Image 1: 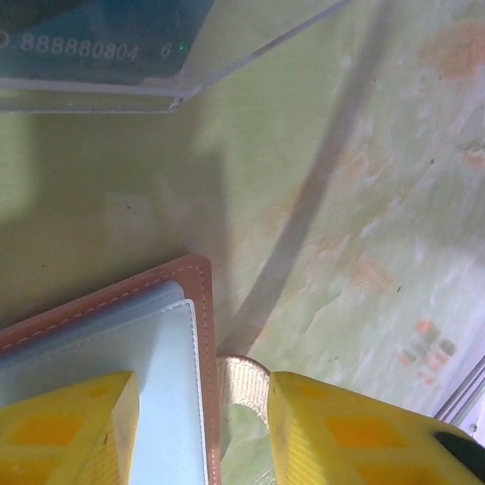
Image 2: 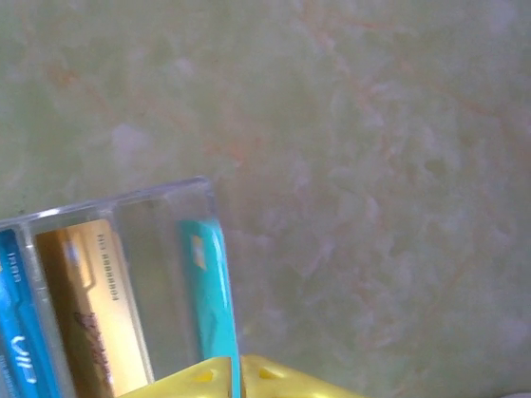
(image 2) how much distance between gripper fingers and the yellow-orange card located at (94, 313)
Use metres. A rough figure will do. 0.08 meters
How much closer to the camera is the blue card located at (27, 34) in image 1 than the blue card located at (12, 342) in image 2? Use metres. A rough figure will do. 0.10 meters
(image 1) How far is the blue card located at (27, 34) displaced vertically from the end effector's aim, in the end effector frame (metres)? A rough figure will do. up by 0.07 meters
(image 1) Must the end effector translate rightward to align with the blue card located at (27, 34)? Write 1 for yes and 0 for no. 0
